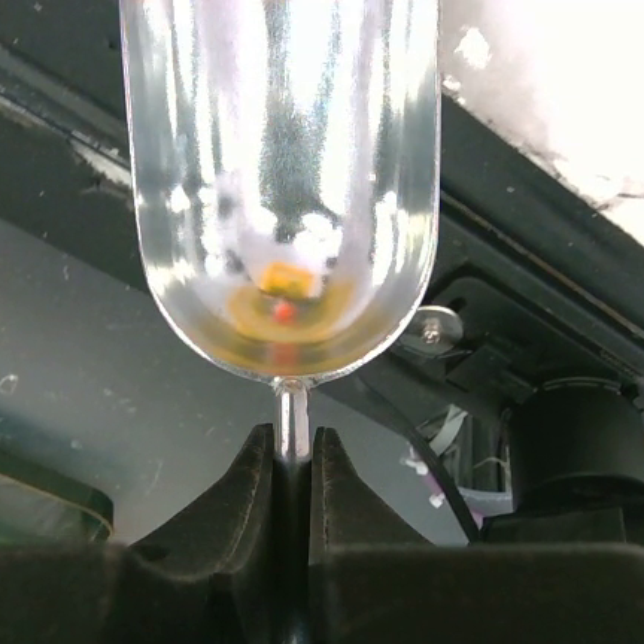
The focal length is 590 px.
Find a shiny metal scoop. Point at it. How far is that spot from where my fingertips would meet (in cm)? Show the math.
Where the fingertips would meet: at (300, 438), depth ≈ 14.9 cm
Shiny metal scoop: at (285, 157), depth ≈ 10.7 cm
Ahead = object depth - fingertip depth = 10.7 - 14.9 = -4.2 cm
Right of the fingertips ≈ -0.1 cm
Down from the fingertips ≈ -5.7 cm
Total distance = √(ahead² + right² + down²) = √((-4.2)² + (-0.1)² + (-5.7)²) = 7.1 cm
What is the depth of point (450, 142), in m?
0.217
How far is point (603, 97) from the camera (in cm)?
19.5
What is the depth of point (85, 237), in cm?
27.1
